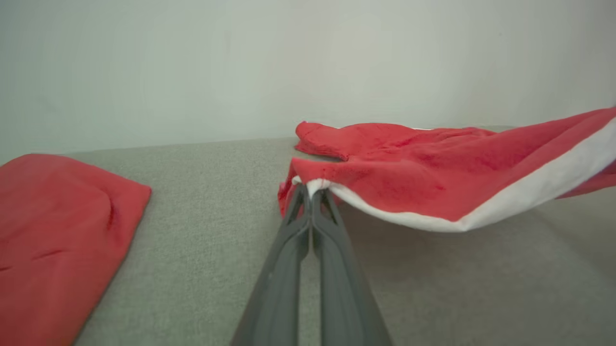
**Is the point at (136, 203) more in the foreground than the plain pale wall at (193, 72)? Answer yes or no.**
yes

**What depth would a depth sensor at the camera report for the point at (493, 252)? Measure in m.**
Somewhere near 0.192 m.

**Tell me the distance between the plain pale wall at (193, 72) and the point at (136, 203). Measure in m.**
That's roughly 0.285 m.

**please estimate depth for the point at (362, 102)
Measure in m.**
I'd estimate 0.527 m.

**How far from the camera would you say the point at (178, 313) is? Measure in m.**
Approximately 0.134 m.

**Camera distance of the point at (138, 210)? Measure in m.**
About 0.190 m.

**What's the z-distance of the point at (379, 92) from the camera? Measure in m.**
Its depth is about 0.529 m.

